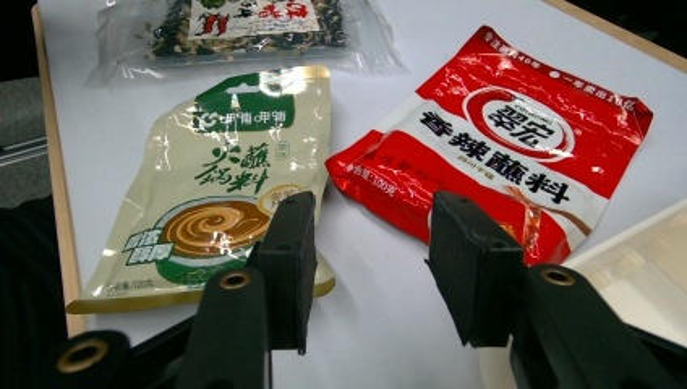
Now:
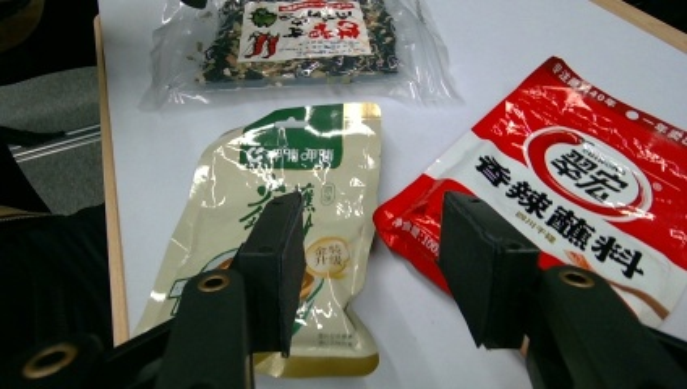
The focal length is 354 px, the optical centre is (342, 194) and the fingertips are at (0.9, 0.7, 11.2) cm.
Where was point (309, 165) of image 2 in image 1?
[263, 126]
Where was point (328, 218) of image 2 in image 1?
[282, 170]
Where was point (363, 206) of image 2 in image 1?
[316, 158]
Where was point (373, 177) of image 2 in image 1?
[324, 132]
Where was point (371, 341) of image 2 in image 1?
[330, 271]
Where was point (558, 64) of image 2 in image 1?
[489, 33]
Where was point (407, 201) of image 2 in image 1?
[358, 152]
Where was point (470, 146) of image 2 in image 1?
[415, 105]
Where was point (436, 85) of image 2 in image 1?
[382, 56]
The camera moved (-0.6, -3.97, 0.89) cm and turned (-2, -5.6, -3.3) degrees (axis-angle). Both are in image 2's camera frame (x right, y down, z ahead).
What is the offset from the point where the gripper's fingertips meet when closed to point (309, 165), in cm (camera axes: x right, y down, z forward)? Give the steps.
In image 1: (263, 126)
Lens distortion: small
Without the rotation = (263, 126) rotated by (2, 5.6, 3.3) degrees = (303, 111)
Parallax in y = 111 - 165 = -54 px
Pixels from centre = 111 - 194 = -83 px
Depth = (focal length · move down - pixels from centre · move ahead) / parallax = (354 · (-3.97) - (-83) · 0.89) / (-54) = (-1405.38 - (-73.87)) / (-54) = -1331.51 / (-54) = 24.7 cm
Right of the camera = (x - centre x) · depth / focal length = (309 - 342) · 24.7 / 354 = -2.3 cm
Down from the camera = (y - centre y) · depth / focal length = (165 - 194) · 24.7 / 354 = -2.0 cm
Offset = (right, down, depth) - fingertips = (-2.3, -2.0, 24.7) - (0.9, 0.7, 11.2) = (-3.2, -2.7, 13.5) cm
Between the fingers? no
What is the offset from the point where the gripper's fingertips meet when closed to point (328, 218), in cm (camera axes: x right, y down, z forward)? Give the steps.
In image 1: (282, 170)
Lens distortion: small
Without the rotation = (282, 170) rotated by (2, 5.6, 3.3) degrees = (319, 155)
Parallax in y = 155 - 218 = -63 px
Pixels from centre = 155 - 194 = -39 px
Depth = (focal length · move down - pixels from centre · move ahead) / parallax = (354 · (-3.97) - (-39) · 0.89) / (-63) = (-1405.38 - (-34.71)) / (-63) = -1370.67 / (-63) = 21.8 cm
Right of the camera = (x - centre x) · depth / focal length = (328 - 342) · 21.8 / 354 = -0.9 cm
Down from the camera = (y - centre y) · depth / focal length = (218 - 194) · 21.8 / 354 = 1.5 cm
Offset = (right, down, depth) - fingertips = (-0.9, 1.5, 21.8) - (0.9, 0.7, 11.2) = (-1.8, 0.8, 10.6) cm
Between the fingers? no
